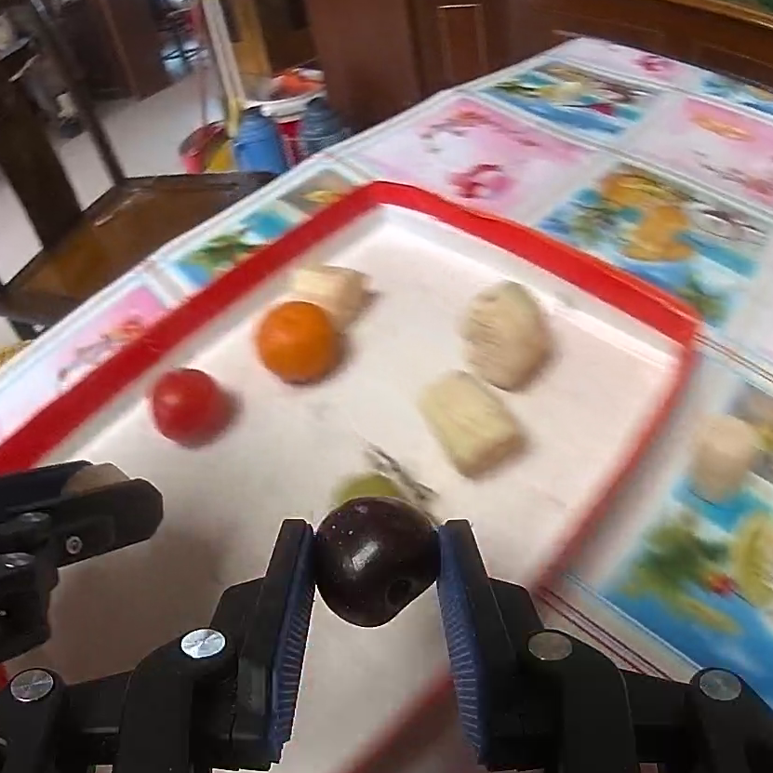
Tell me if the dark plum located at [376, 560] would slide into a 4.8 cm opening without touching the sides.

yes

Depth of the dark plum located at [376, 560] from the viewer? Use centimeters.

It's roughly 10.9 cm from the lens.

